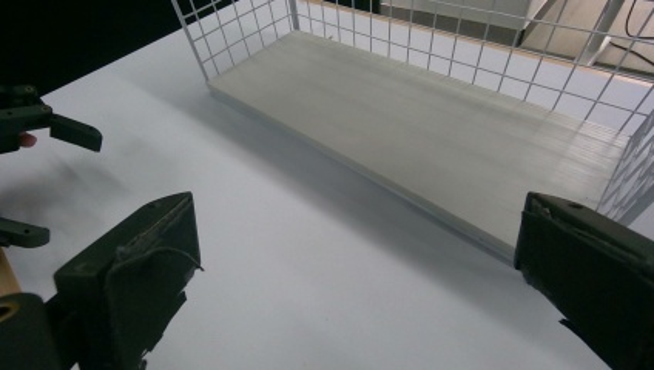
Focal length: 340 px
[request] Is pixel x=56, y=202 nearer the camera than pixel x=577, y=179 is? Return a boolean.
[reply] false
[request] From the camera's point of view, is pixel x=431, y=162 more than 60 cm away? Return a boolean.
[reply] false
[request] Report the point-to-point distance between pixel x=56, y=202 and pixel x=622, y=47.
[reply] They're about 195.4 cm apart.
